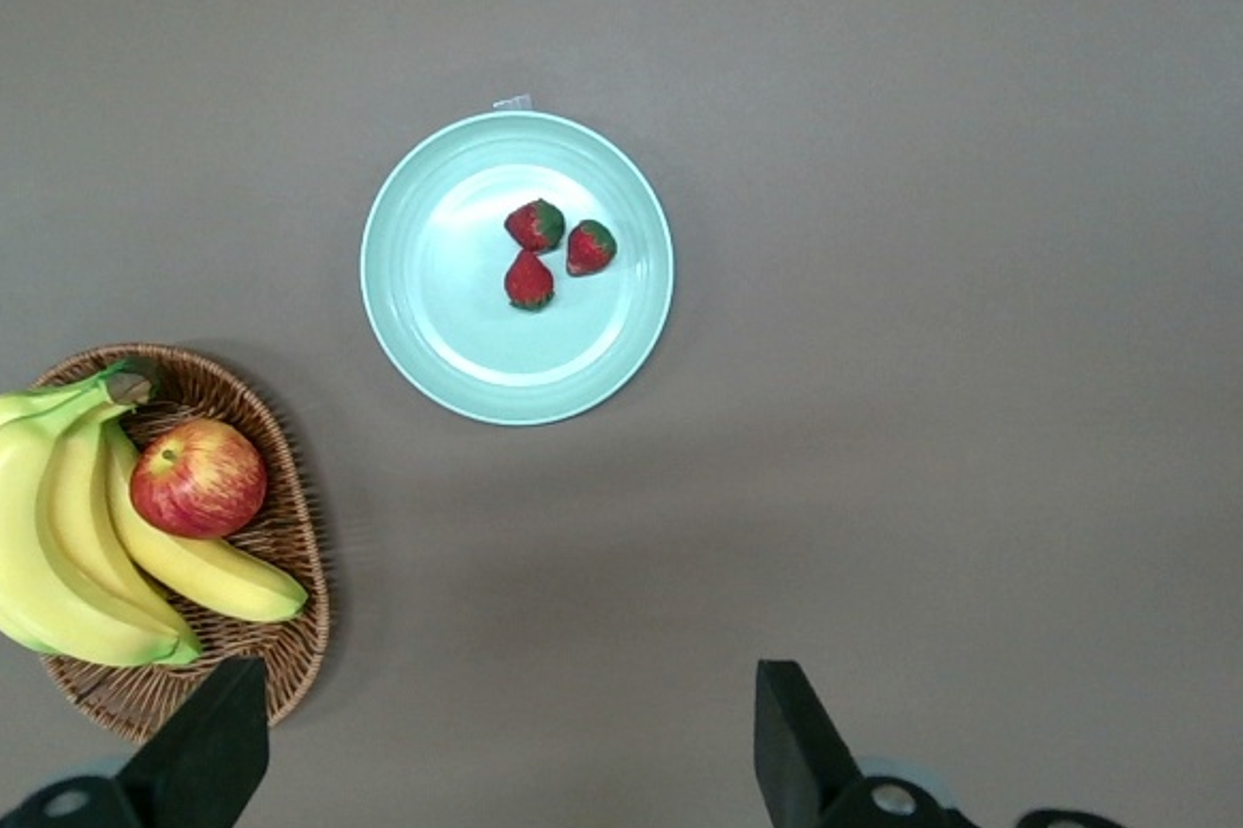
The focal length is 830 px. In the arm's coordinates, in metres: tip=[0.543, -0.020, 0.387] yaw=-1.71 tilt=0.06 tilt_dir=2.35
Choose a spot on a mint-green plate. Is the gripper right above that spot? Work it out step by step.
Mint-green plate: at (496, 361)
Spot straight below the gripper: (572, 381)
Offset right in the image ≈ -0.049 m
Offset up in the image ≈ 0.013 m
Image right, in the arm's axes = (cos(yaw), sin(yaw)) = (cos(-1.71), sin(-1.71)) = (-0.139, -0.990)
Image up, in the arm's axes = (-sin(yaw), cos(yaw)) = (0.990, -0.139)
Move = offset right × image right + offset up × image up = -0.049 × (-0.139, -0.990) + 0.013 × (0.990, -0.139) = (0.020, 0.047) m
Target = tip + move = (0.543, -0.020) + (0.020, 0.047) = (0.563, 0.027) m
Length of the move = √(0.020² + 0.047²) = 0.051 m
Lined up (within 0.02 m)? 0.051 ≥ 0.02, so no
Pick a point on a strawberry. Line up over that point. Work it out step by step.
Strawberry: at (539, 223)
Spot straight below the gripper: (572, 381)
Offset right in the image ≈ -0.017 m
Offset up in the image ≈ 0.102 m
Image right, in the arm's axes = (cos(yaw), sin(yaw)) = (cos(-1.71), sin(-1.71)) = (-0.139, -0.990)
Image up, in the arm's axes = (-sin(yaw), cos(yaw)) = (0.990, -0.139)
Move = offset right × image right + offset up × image up = -0.017 × (-0.139, -0.990) + 0.102 × (0.990, -0.139) = (0.103, 0.003) m
Target = tip + move = (0.543, -0.020) + (0.103, 0.003) = (0.646, -0.017) m
Length of the move = √(0.103² + 0.003²) = 0.103 m
Lined up to begin with (within 0.02 m)? 0.103 ≥ 0.02, so no
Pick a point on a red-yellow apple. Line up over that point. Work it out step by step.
Red-yellow apple: at (197, 483)
Spot straight below the gripper: (572, 381)
Offset right in the image ≈ -0.226 m
Offset up in the image ≈ -0.049 m
Image right, in the arm's axes = (cos(yaw), sin(yaw)) = (cos(-1.71), sin(-1.71)) = (-0.139, -0.990)
Image up, in the arm's axes = (-sin(yaw), cos(yaw)) = (0.990, -0.139)
Move = offset right × image right + offset up × image up = -0.226 × (-0.139, -0.990) + (-0.049) × (0.990, -0.139) = (-0.017, 0.231) m
Target = tip + move = (0.543, -0.020) + (-0.017, 0.231) = (0.526, 0.211) m
Length of the move = √((-0.017)² + 0.231²) = 0.232 m
Lined up to begin with (within 0.02 m)? 0.232 ≥ 0.02, so no
